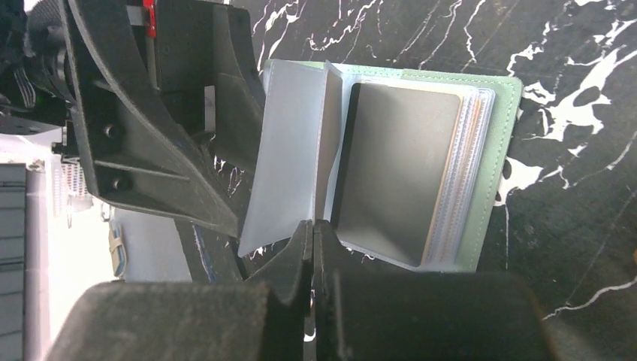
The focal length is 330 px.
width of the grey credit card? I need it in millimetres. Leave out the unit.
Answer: 54
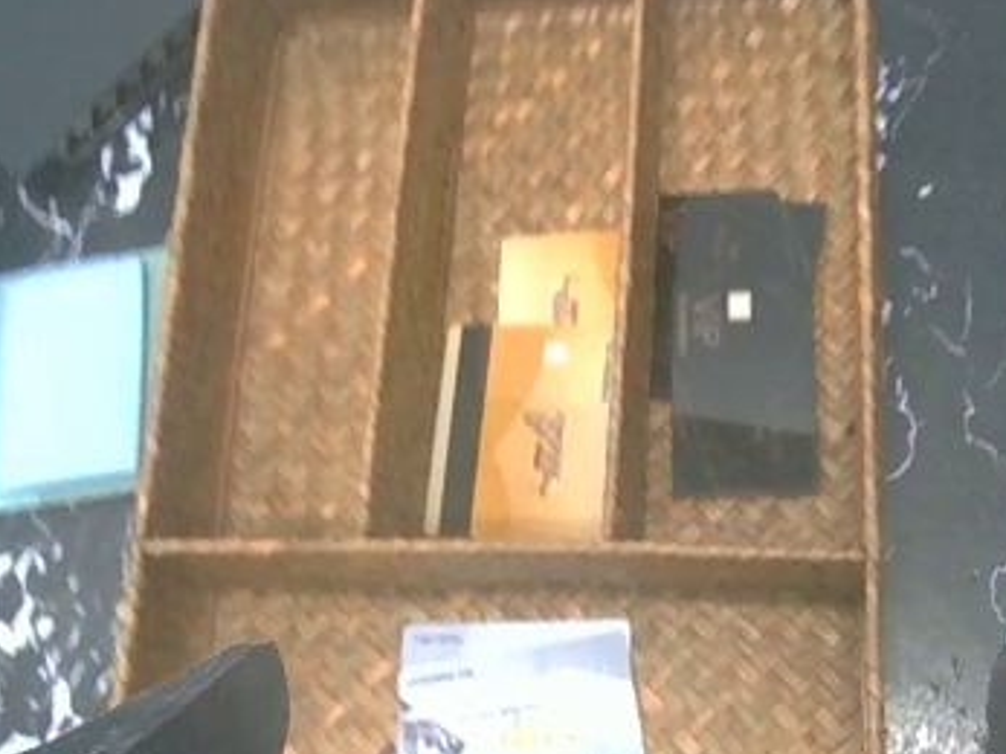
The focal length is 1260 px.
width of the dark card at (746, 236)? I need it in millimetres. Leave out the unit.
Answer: 55
